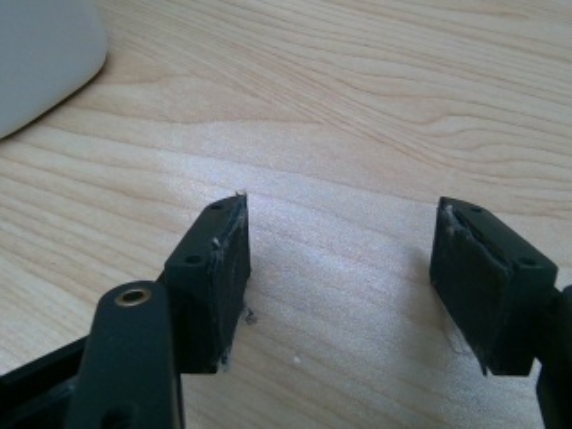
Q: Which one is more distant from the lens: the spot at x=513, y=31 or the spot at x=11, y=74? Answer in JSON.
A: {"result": "spot at x=513, y=31"}
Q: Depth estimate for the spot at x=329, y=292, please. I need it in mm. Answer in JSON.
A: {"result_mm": 105}
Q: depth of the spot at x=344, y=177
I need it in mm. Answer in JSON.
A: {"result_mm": 123}
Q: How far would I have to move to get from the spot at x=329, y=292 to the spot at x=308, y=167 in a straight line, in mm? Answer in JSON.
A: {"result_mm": 42}
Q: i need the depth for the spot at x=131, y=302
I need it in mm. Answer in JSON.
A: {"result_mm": 65}
